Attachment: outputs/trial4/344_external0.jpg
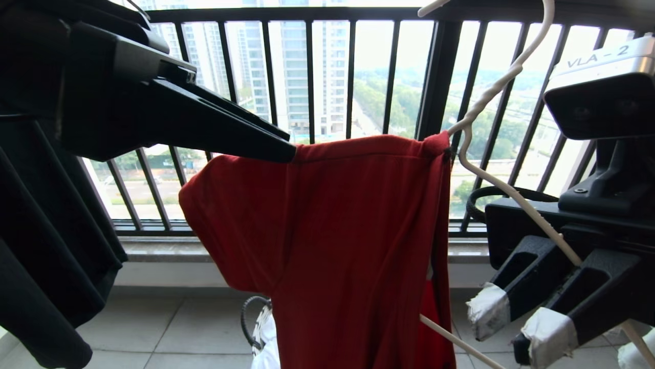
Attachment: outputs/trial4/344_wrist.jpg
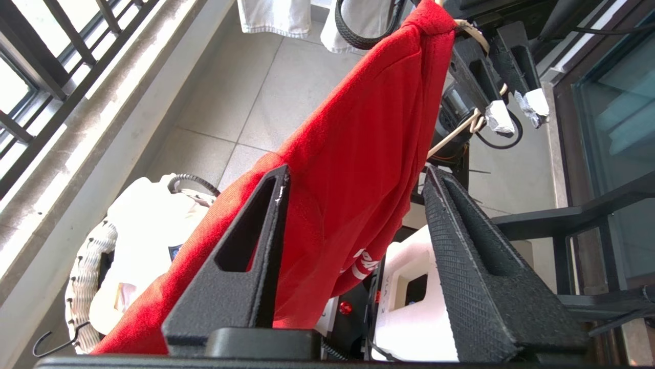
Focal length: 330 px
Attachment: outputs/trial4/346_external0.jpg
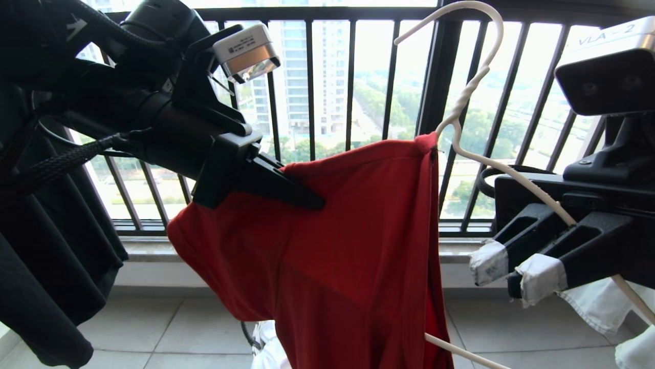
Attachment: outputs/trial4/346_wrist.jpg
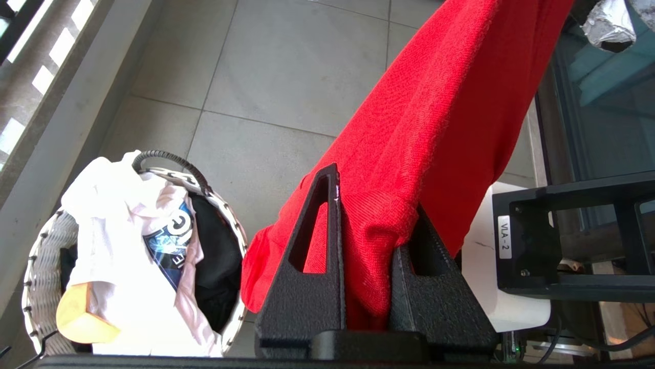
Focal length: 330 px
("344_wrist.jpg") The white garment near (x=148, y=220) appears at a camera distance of 68.4 centimeters.
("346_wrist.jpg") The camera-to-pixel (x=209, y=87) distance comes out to 111.2 centimeters.
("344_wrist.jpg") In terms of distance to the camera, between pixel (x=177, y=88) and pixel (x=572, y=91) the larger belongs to pixel (x=572, y=91).
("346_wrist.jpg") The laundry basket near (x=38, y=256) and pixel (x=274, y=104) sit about 77.2 centimeters from each other.
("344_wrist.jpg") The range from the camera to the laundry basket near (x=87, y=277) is 67.1 centimeters.
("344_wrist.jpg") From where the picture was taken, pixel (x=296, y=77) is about 138.6 centimeters away.
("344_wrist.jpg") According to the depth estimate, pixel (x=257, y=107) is 129.1 centimeters from the camera.
